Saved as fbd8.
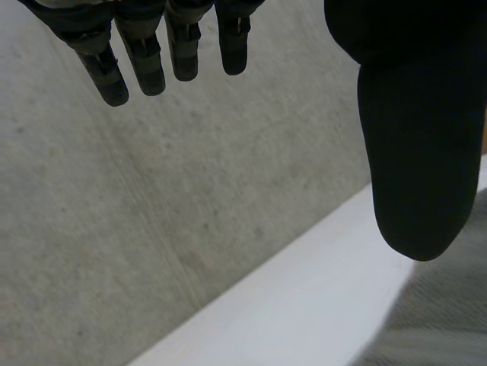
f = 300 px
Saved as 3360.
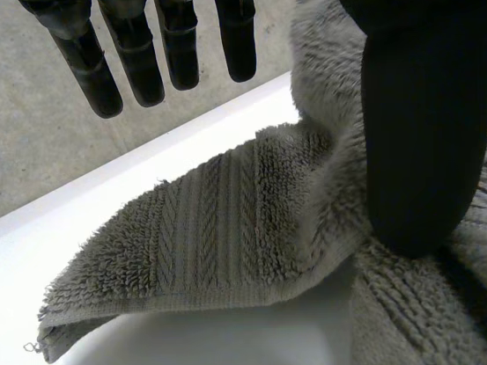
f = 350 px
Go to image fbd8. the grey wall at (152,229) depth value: 24.9 inches
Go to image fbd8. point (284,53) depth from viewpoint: 35.4 inches
